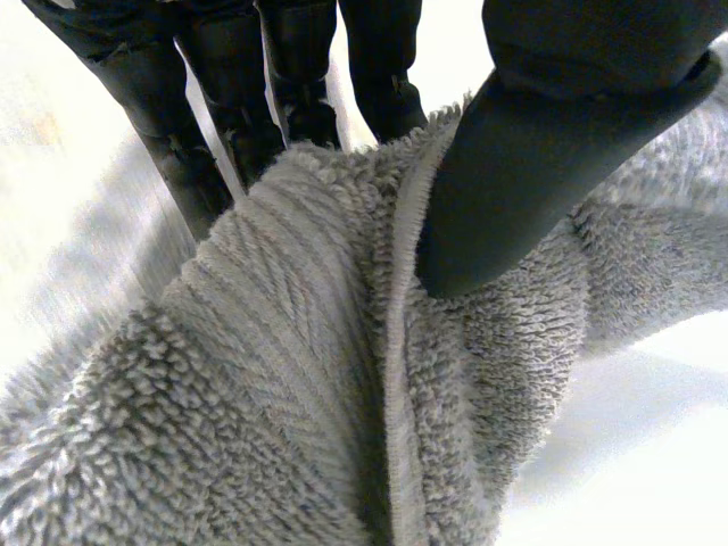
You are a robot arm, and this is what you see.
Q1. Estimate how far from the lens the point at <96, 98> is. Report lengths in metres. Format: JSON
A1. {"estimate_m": 0.538}

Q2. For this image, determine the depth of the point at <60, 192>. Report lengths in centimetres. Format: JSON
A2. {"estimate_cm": 53.6}

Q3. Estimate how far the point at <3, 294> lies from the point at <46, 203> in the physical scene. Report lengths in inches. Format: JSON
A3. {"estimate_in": 4.7}

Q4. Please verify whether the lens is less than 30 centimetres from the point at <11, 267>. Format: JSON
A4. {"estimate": false}

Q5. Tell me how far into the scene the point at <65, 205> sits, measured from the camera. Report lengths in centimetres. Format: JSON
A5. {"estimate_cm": 53.9}

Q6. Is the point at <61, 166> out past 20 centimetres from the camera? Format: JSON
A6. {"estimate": true}

